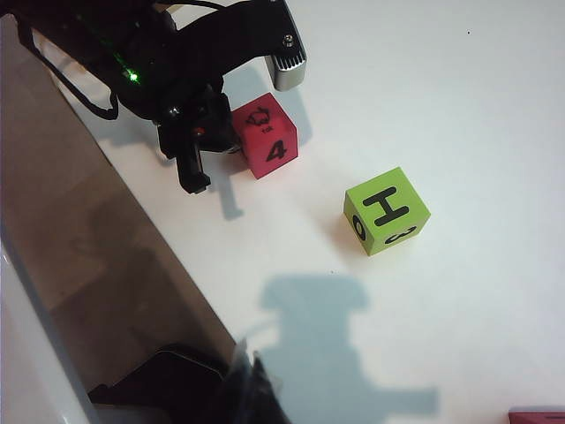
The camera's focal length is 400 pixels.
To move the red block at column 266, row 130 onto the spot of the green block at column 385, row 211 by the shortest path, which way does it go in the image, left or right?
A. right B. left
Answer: A
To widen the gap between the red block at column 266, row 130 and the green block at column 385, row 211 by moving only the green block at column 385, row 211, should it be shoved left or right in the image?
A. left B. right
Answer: B
